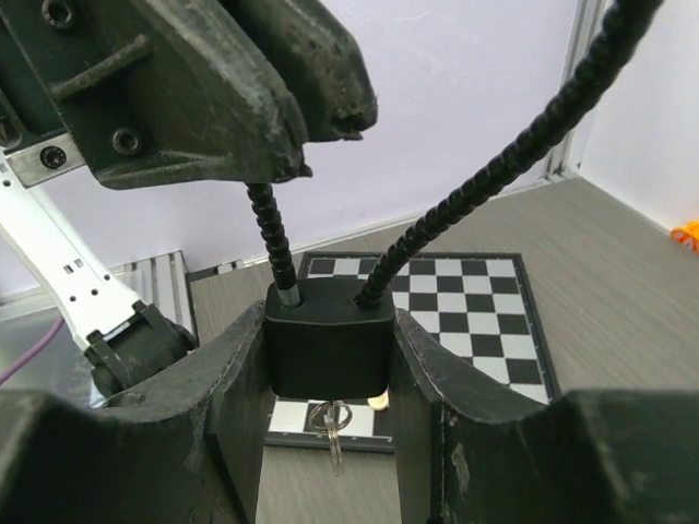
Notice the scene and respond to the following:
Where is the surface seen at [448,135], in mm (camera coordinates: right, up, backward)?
(170, 218, -821)

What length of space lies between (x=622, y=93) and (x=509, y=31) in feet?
0.689

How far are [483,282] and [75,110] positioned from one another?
0.583 m

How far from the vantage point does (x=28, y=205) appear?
409mm

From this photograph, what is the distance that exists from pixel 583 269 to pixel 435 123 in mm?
331

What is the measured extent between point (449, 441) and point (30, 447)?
6.0 centimetres

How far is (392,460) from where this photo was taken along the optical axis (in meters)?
0.470

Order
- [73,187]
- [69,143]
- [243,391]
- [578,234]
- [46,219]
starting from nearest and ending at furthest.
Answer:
[243,391] → [69,143] → [46,219] → [73,187] → [578,234]

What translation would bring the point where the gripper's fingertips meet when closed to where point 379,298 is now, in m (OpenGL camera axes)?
(0.014, 0.008, 0.023)

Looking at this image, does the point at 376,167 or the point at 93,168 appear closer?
the point at 93,168

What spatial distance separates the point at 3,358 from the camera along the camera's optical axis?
23.99 inches

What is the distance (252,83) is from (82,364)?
0.640 meters

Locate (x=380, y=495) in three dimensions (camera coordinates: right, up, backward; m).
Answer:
(0.029, -0.221, -0.445)

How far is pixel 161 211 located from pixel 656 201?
0.781m

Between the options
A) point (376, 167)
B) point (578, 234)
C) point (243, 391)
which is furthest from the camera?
point (376, 167)

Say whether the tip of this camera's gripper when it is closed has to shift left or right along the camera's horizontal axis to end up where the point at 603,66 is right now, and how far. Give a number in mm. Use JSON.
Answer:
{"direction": "right", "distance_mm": 40}

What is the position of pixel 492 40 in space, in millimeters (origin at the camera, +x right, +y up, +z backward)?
(224, 348, -745)

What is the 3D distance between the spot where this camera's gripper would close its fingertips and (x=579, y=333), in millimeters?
524

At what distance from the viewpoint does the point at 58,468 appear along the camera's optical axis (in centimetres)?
3.6

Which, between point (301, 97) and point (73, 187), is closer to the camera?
point (301, 97)

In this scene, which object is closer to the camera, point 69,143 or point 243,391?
point 243,391

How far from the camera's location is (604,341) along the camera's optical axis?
571 mm

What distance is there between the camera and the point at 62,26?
10.3cm

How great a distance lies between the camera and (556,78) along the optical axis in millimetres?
828

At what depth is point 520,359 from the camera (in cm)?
53.3

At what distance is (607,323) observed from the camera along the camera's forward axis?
591 mm

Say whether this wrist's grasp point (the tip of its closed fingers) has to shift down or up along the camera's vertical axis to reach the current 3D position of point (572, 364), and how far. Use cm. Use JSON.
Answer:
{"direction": "down", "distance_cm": 10.1}
